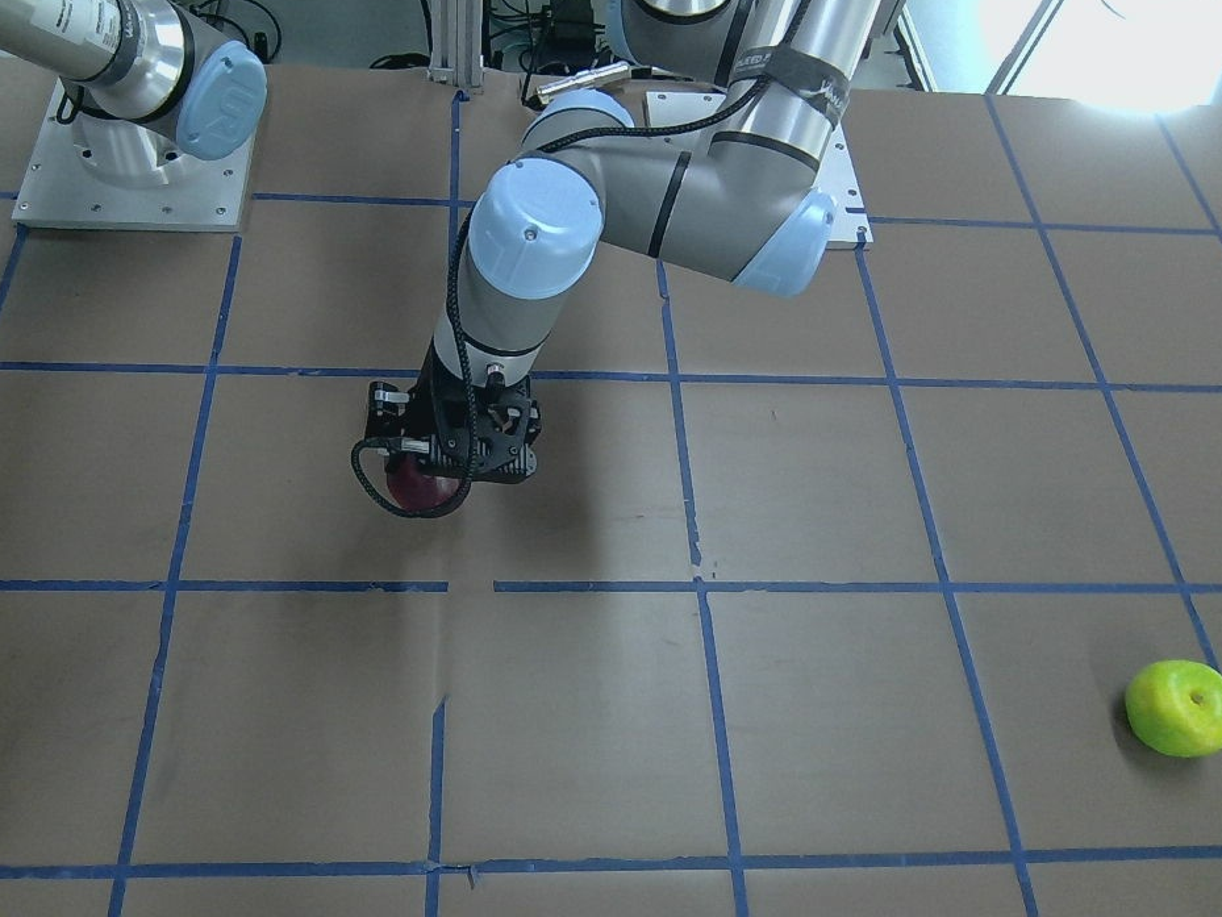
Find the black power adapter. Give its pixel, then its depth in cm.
(563, 29), 223.1 cm
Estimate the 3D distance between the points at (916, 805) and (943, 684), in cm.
11.5
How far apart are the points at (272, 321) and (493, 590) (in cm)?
39.1
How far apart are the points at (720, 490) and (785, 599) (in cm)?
12.5
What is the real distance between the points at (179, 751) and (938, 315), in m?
0.905
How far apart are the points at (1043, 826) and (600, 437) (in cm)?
51.6
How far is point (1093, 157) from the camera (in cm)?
118.3
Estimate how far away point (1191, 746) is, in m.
0.765
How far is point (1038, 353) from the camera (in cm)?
103.0
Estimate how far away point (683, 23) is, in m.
0.940
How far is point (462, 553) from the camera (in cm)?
86.6
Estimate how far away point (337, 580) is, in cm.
85.1
